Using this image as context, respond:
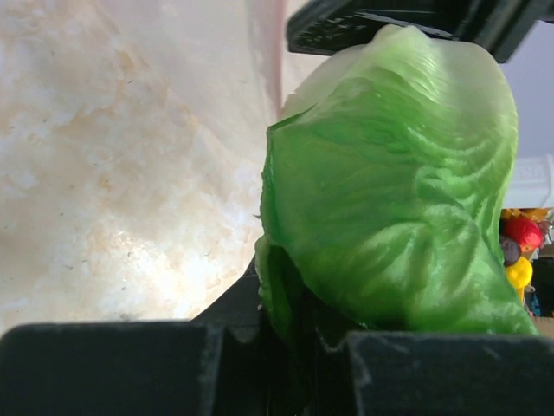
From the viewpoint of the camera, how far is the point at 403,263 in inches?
3.03

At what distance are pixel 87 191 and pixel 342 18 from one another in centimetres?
23.5

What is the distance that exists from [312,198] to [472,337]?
64 millimetres

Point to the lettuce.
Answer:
(393, 191)

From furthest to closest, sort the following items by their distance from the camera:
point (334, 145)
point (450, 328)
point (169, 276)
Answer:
point (169, 276) > point (334, 145) > point (450, 328)

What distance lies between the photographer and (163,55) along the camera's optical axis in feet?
1.19

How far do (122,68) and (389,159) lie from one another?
312mm

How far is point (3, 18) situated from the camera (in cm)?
27.3

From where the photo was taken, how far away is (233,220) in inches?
15.94

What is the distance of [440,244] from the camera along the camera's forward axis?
0.260 feet

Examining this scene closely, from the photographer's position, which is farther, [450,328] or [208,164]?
[208,164]

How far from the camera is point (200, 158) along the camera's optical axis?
15.10 inches

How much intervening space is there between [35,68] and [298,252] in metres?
0.29

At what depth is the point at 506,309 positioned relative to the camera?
74mm

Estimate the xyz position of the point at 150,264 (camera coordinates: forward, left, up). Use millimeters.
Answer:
(333, 112, -50)

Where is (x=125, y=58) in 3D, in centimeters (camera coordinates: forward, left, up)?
(33.6, 13.5, 13.3)

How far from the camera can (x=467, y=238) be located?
8.1cm

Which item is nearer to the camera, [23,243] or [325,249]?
[325,249]
